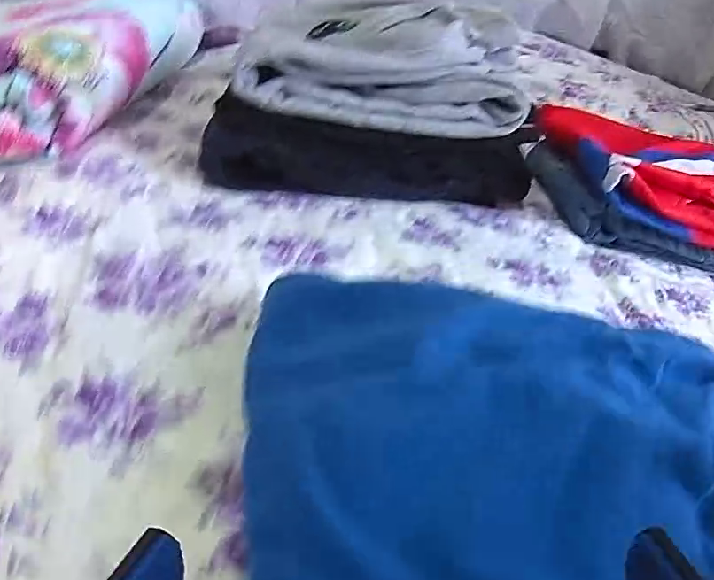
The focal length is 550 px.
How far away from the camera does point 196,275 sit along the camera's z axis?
29.8 cm

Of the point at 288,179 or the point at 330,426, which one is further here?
the point at 288,179

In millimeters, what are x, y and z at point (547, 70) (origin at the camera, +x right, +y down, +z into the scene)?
(259, -322, 698)

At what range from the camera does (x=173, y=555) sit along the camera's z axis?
0.324 feet

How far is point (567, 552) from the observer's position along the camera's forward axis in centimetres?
13.0

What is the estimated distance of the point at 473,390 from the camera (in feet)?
0.557

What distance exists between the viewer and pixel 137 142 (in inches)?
18.20

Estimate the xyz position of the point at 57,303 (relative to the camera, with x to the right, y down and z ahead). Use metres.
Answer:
(-0.154, 0.001, 0.250)

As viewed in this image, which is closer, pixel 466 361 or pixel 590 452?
pixel 590 452

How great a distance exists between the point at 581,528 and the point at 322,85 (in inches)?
14.35

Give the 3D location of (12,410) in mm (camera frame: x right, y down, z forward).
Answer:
(-144, 43, 190)

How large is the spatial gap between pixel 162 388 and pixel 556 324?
0.539ft

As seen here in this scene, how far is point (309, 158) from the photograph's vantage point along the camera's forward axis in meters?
0.410

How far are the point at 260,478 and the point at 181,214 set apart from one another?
24.5cm

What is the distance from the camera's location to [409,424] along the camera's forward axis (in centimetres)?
16.3

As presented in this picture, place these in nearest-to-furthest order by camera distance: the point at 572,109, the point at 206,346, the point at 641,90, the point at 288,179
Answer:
the point at 206,346 < the point at 288,179 < the point at 572,109 < the point at 641,90

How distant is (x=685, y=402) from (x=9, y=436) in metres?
0.260

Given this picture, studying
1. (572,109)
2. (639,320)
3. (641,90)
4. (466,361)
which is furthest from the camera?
(641,90)

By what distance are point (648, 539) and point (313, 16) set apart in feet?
1.713

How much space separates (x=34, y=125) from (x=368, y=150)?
0.275 meters

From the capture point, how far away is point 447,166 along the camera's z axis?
44.0 centimetres

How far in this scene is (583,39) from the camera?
73.1cm
